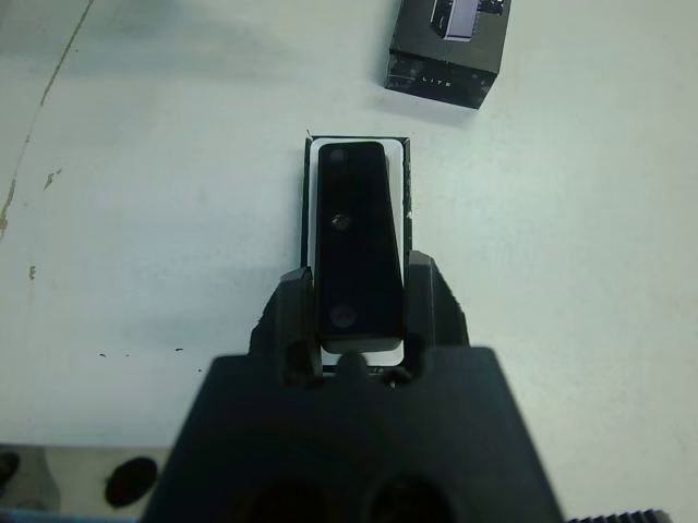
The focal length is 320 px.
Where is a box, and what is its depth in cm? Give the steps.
Pixel: (447, 48)
Opposite edges: (392, 37), (502, 56)
Size in pixels = √((502 − 392)² + (56 − 37)²) = 112 px
True size ≈ 5.3 cm
Depth = focal length × true size / size in pixels = 320 × 5.3 / 112 = 15.1 cm
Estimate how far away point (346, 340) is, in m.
0.10
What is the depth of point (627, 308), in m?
0.16
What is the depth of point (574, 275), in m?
0.16
